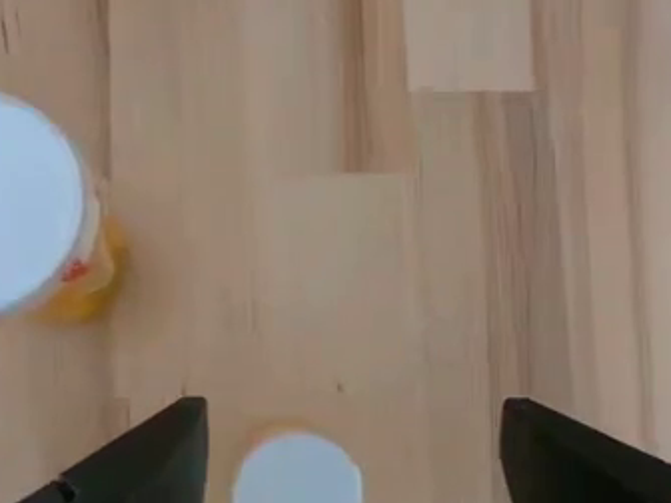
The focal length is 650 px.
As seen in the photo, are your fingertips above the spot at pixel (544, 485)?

Yes.

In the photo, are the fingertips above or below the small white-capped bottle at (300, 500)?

Above.

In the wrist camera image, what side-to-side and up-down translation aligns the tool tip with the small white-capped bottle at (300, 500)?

0 in to the left and 1 in down.

